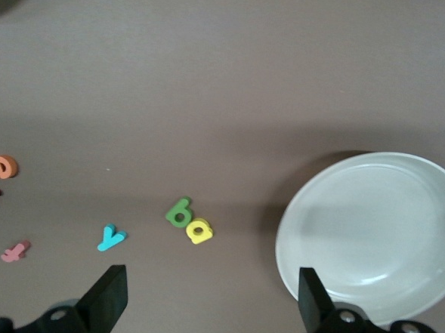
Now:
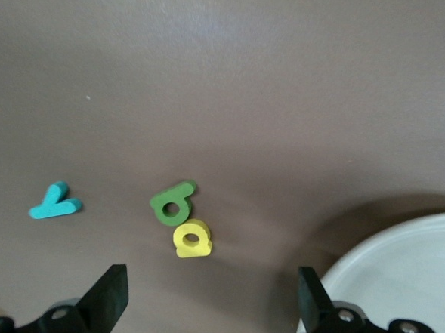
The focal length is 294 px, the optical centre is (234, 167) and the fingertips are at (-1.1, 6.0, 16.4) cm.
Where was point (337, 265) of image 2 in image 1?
[287, 210]
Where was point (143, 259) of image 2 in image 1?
[174, 252]
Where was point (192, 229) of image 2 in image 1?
[196, 224]
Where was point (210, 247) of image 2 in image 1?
[211, 231]
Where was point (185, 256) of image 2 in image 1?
[198, 242]
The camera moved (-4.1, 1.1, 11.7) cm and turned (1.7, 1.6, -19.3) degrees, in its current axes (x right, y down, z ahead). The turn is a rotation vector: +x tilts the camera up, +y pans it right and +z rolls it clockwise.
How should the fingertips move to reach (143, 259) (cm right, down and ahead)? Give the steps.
In image 1: (174, 252)
Lens distortion: small
Corrected for the turn = (174, 252) rotated by (-1.7, -1.6, 19.3) degrees = (138, 236)
Parallax in y = 236 − 259 = -23 px
Pixels from centre = 236 − 167 = 69 px
Depth = (focal length × move down − pixels from centre × move ahead) / parallax = (294 × 1.1 − 69 × 11.7) / (-23) = (323.4 − 807.3) / (-23) = -483.9 / (-23) = 21.0 cm
Right of the camera = (x − centre x) × depth / focal length = (143 − 234) × 21.0 / 294 = -6.5 cm
Down from the camera = (y − centre y) × depth / focal length = (259 − 167) × 21.0 / 294 = 6.6 cm
Offset = (right, down, depth) − fingertips = (-6.5, 6.6, 21.0) − (-1.1, 6.0, 16.4) = (-5.4, 0.6, 4.6) cm
Is that point where the fingertips would close? no
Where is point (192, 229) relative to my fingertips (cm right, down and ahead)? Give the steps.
In image 1: (196, 224)
Lens distortion: small
Corrected for the turn = (196, 224) rotated by (-1.7, -1.6, 19.3) degrees = (169, 216)
Parallax in x = 169 − 192 = -23 px
Pixels from centre = 169 − 234 = -65 px
Depth = (focal length × move right − pixels from centre × move ahead) / parallax = (294 × (-4.1) − (-65) × 11.7) / (-23) = (-1205.4 − (-760.5)) / (-23) = -444.9 / (-23) = 19.3 cm
Right of the camera = (x − centre x) × depth / focal length = (192 − 234) × 19.3 / 294 = -2.8 cm
Down from the camera = (y − centre y) × depth / focal length = (229 − 167) × 19.3 / 294 = 4.1 cm
Offset = (right, down, depth) − fingertips = (-2.8, 4.1, 19.3) − (-1.1, 6.0, 16.4) = (-1.7, -1.9, 2.9) cm
Is that point where the fingertips would close? no
